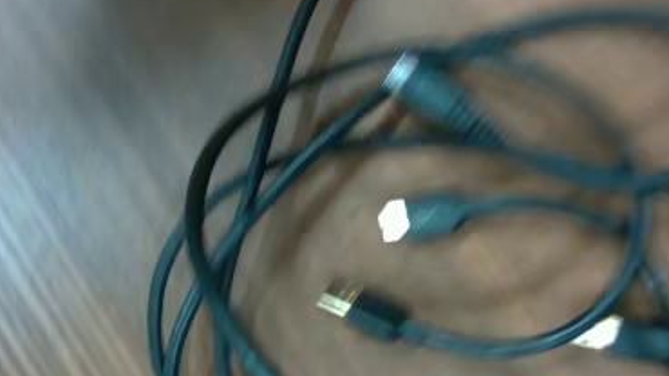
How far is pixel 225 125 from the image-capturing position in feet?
0.75

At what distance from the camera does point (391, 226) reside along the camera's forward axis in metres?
0.22

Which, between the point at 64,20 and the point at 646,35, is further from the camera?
the point at 64,20

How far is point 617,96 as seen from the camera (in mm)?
218

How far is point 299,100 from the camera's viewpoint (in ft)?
0.76

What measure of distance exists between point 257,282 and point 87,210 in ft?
0.26

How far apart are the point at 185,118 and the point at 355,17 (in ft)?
0.25

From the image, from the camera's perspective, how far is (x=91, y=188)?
23.7 centimetres

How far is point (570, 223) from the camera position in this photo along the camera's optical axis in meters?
0.22

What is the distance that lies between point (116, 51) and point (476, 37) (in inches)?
5.58

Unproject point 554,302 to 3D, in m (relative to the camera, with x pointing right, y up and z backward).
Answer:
(0.080, -0.042, -0.215)

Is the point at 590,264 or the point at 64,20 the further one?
the point at 64,20

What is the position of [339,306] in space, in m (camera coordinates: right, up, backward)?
(0.001, -0.045, -0.219)

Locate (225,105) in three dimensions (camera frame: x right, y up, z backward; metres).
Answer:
(-0.044, 0.032, -0.233)

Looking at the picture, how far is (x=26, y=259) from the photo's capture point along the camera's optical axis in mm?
238

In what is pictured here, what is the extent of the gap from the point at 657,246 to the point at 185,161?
0.584 ft

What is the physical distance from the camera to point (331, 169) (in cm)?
22.7

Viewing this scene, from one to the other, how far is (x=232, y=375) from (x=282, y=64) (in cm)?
12.3

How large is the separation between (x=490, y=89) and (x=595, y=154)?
4.4cm

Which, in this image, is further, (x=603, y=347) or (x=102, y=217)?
(x=102, y=217)

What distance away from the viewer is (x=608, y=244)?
8.46 inches
